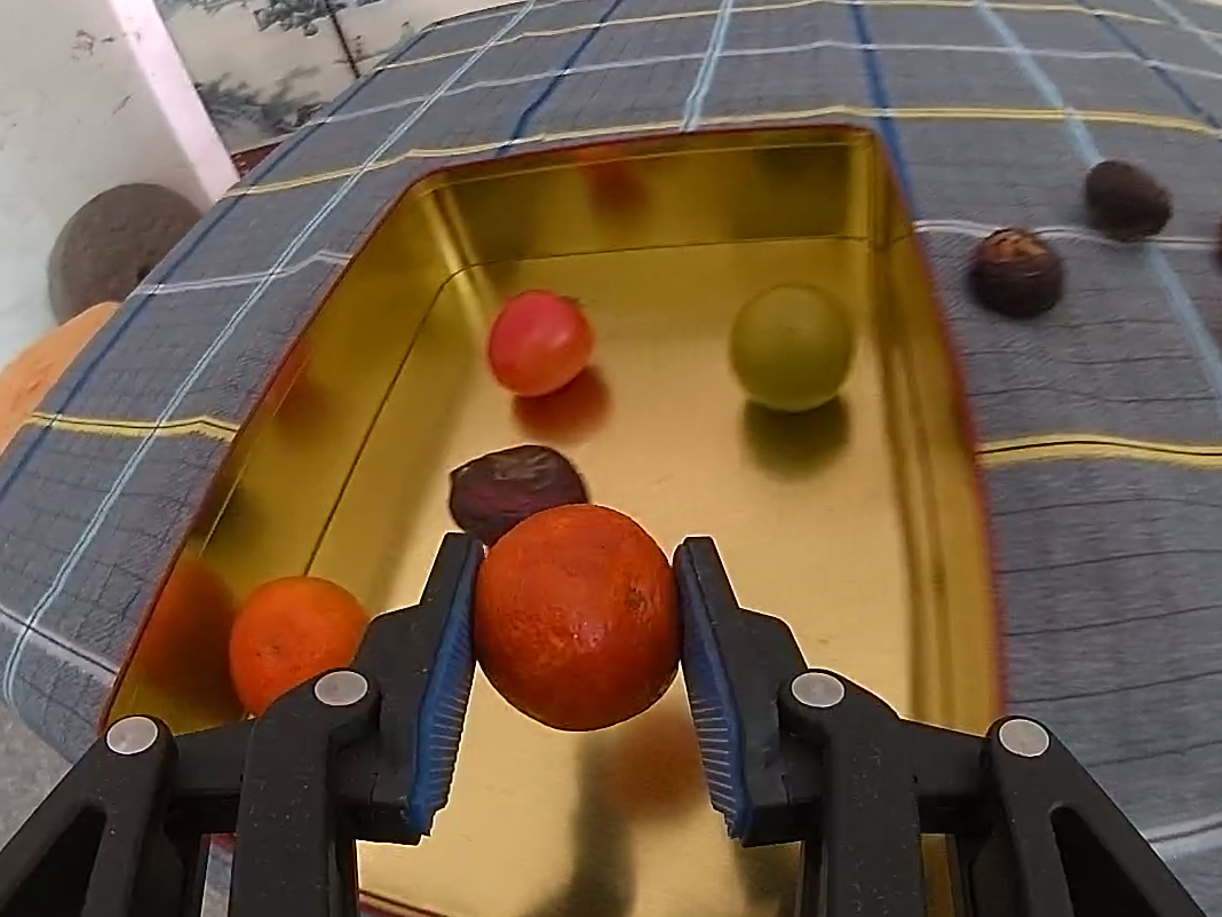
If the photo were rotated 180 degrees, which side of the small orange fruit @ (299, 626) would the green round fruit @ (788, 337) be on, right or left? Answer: left
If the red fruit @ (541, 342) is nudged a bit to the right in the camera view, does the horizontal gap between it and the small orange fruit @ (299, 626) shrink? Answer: no
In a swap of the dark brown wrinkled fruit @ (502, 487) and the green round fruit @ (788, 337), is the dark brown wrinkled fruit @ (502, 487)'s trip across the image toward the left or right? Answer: right
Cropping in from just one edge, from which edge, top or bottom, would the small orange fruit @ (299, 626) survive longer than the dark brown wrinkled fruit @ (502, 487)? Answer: top
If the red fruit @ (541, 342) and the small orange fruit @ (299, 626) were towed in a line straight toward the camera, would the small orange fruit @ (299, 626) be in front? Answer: yes
